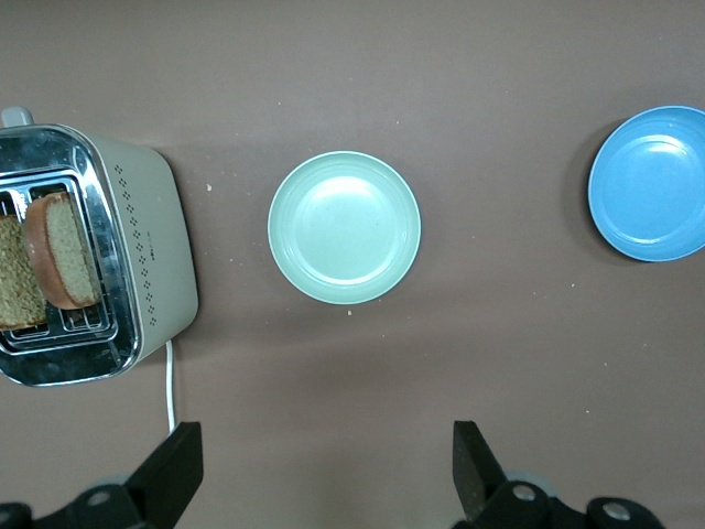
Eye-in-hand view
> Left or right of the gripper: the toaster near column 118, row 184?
left
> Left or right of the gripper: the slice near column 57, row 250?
left
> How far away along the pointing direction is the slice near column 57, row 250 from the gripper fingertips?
about 0.205m
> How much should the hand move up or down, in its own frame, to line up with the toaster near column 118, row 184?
0.123m up
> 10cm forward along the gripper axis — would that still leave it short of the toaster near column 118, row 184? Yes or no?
yes
